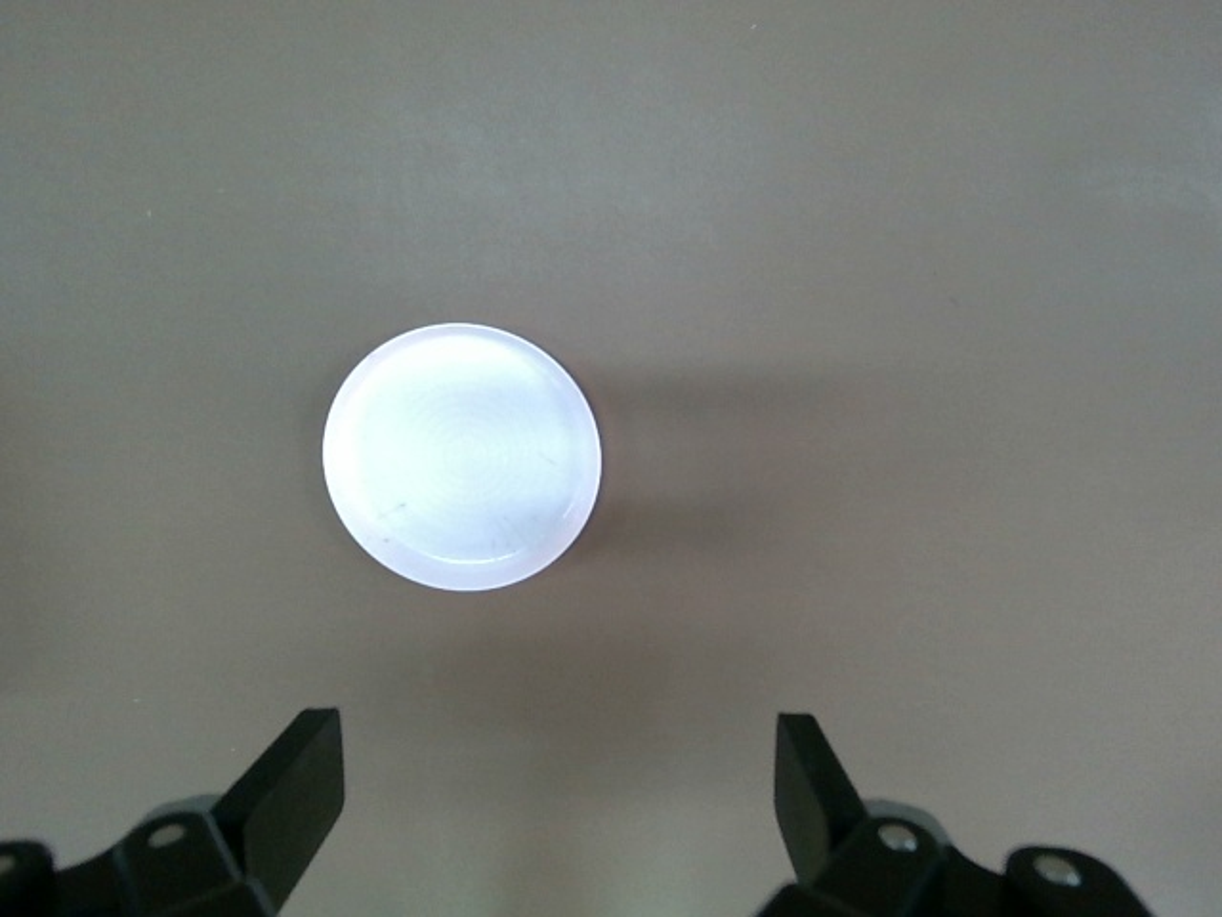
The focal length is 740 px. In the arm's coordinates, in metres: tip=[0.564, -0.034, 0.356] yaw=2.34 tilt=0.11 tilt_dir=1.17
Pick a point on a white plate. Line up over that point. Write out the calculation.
White plate: at (461, 440)
Spot straight below the gripper: (571, 438)
Error right in the picture ≈ -0.076 m
Error up in the picture ≈ -0.001 m
Picture right, in the arm's axes = (cos(yaw), sin(yaw)) = (cos(2.34), sin(2.34)) = (-0.696, 0.718)
Picture up, in the arm's axes = (-sin(yaw), cos(yaw)) = (-0.718, -0.696)
Move = error right × picture right + error up × picture up = -0.076 × (-0.696, 0.718) + (-0.001) × (-0.718, -0.696) = (0.054, -0.054) m
Target = tip + move = (0.564, -0.034) + (0.054, -0.054) = (0.618, -0.088) m
Length of the move = √(0.054² + (-0.054)²) = 0.076 m
Lined up already (within 0.02 m)? 0.076 ≥ 0.02, so no
